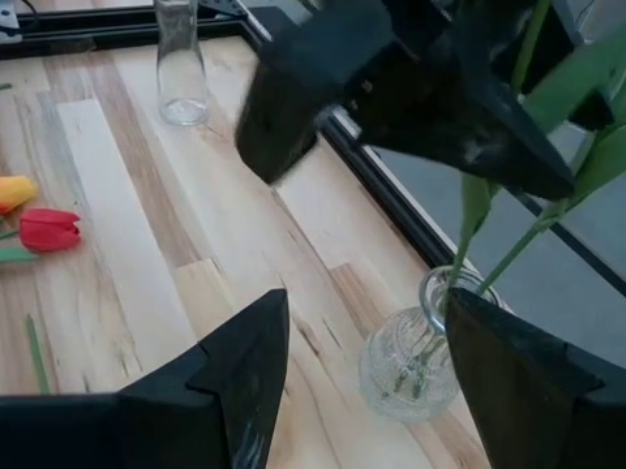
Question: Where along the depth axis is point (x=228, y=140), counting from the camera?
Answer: 0.493 m.

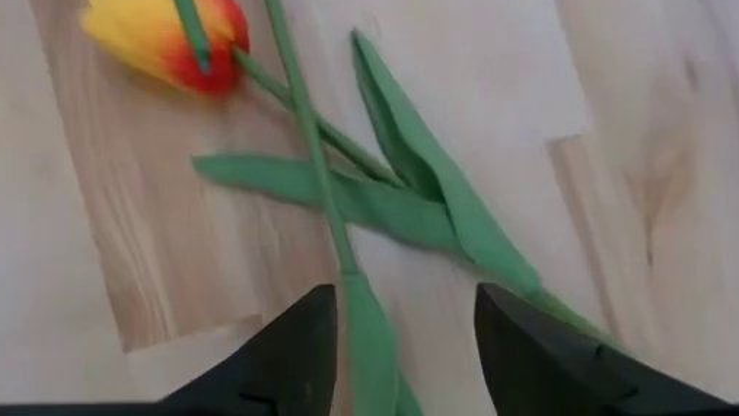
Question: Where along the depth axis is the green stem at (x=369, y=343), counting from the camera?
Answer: 0.150 m.

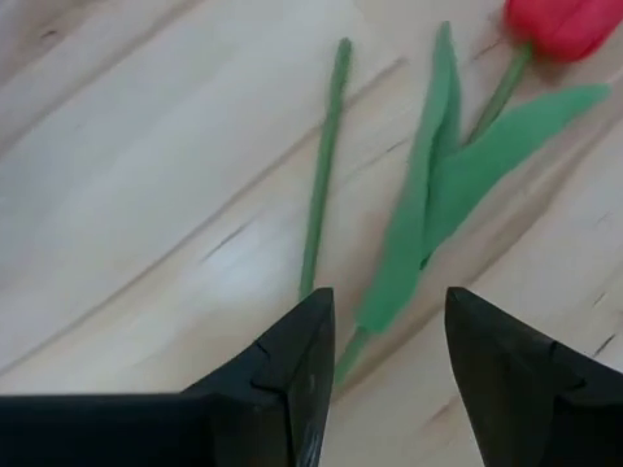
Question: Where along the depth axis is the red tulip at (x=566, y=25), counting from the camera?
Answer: 0.122 m.

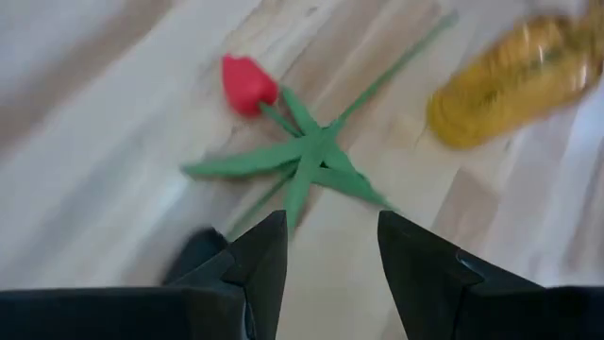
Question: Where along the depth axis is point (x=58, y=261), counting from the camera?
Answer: 0.179 m.

